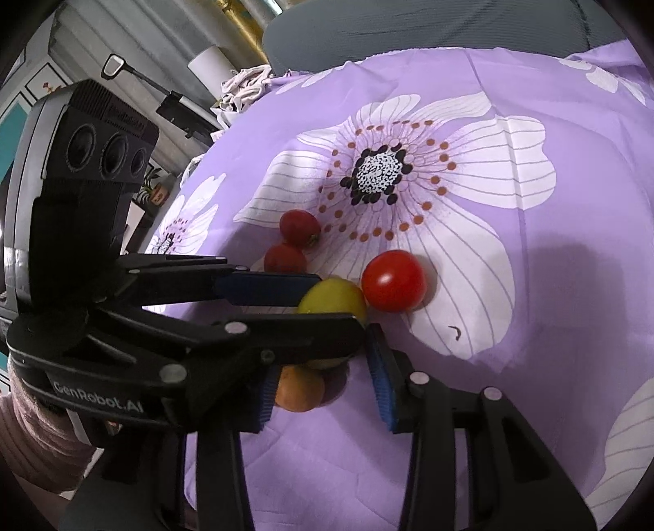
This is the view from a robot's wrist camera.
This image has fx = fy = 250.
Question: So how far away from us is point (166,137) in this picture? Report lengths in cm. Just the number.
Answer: 151.6

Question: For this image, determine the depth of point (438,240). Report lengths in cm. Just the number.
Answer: 12.9

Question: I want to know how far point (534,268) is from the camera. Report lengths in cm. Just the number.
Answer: 9.1

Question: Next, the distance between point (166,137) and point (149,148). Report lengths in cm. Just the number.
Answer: 209.8

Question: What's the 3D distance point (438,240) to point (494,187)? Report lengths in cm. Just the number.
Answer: 4.9

